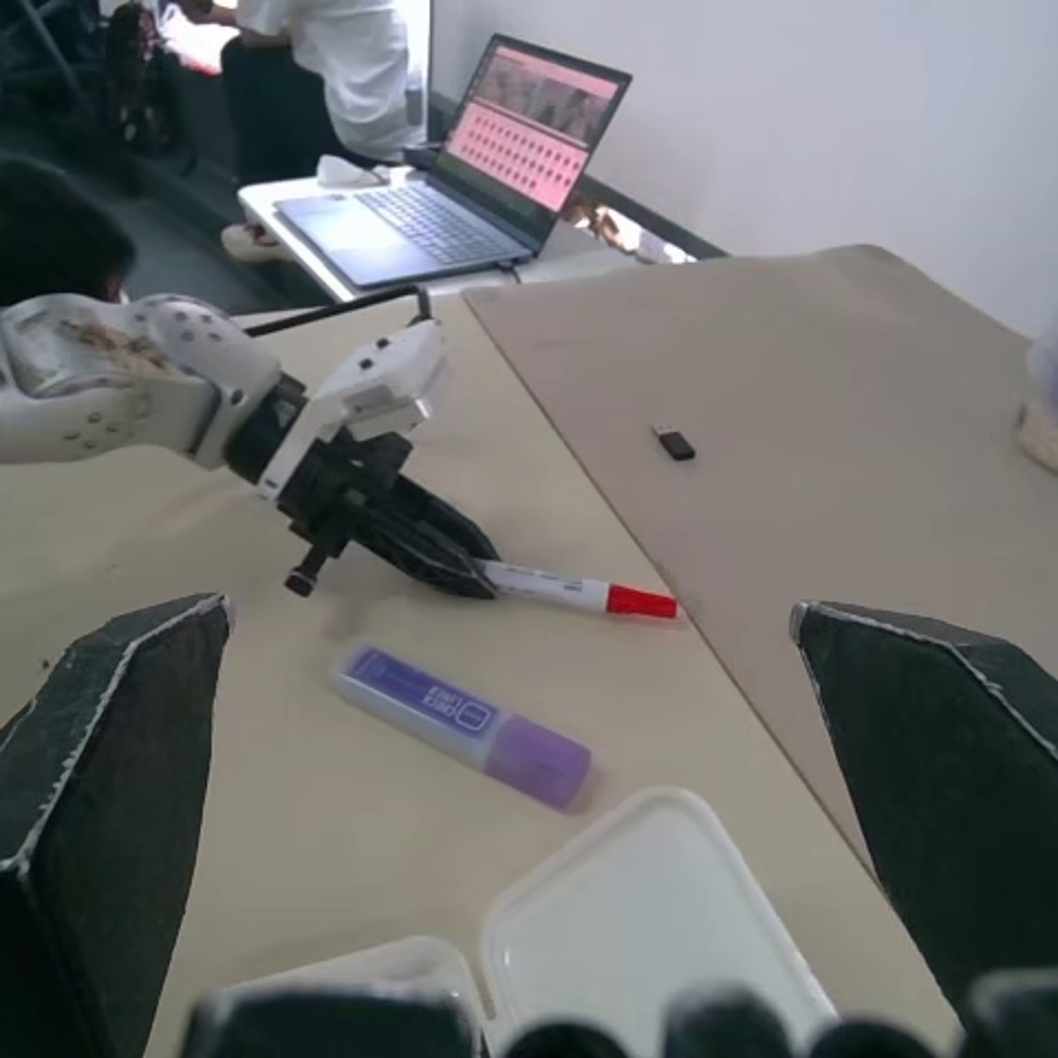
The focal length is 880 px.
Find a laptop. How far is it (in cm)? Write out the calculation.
Pixel: (538, 109)
Edge pixels: (344, 277), (614, 70)
Apparent size = √((614 − 344)² + (277 − 70)²) = 340 px
Actual size ≈ 41.8 cm
Distance = focal length × actual size / apparent size = 880 × 41.8 / 340 = 108.2 cm
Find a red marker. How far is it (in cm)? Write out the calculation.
Pixel: (598, 596)
Edge pixels: (486, 575), (676, 612)
Apparent size = √((676 − 486)² + (612 − 575)²) = 194 px
Actual size ≈ 8.7 cm
Distance = focal length × actual size / apparent size = 880 × 8.7 / 194 = 39.5 cm
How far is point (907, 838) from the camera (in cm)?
8.1
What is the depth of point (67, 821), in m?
0.062
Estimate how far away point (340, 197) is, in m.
1.178
